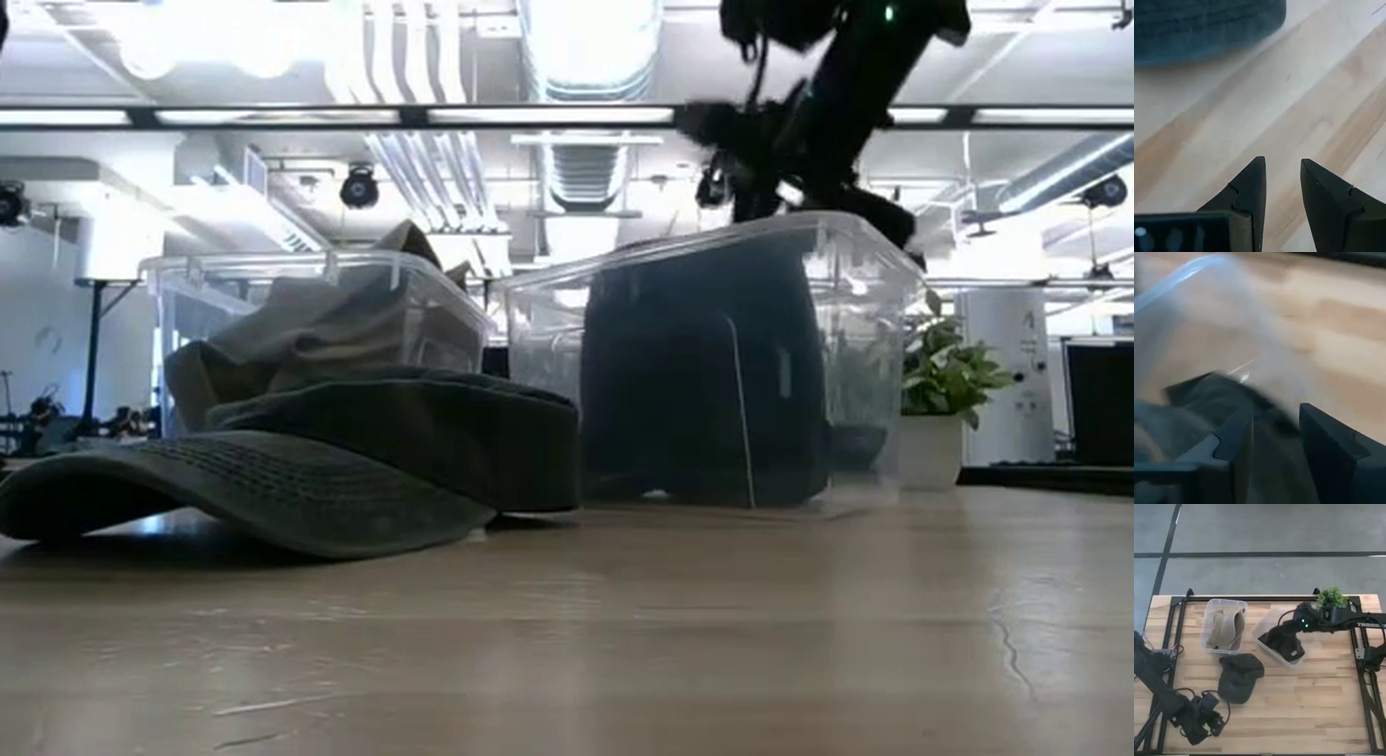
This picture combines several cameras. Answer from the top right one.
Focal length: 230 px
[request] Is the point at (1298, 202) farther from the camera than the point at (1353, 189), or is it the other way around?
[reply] the point at (1298, 202)
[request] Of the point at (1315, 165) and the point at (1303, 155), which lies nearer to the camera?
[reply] the point at (1315, 165)
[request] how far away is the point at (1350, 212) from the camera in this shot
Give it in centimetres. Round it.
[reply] 6 cm
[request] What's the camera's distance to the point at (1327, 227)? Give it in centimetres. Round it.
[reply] 7 cm
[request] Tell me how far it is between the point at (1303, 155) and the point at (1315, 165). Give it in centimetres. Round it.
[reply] 11 cm
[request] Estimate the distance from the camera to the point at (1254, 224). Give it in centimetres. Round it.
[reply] 7 cm
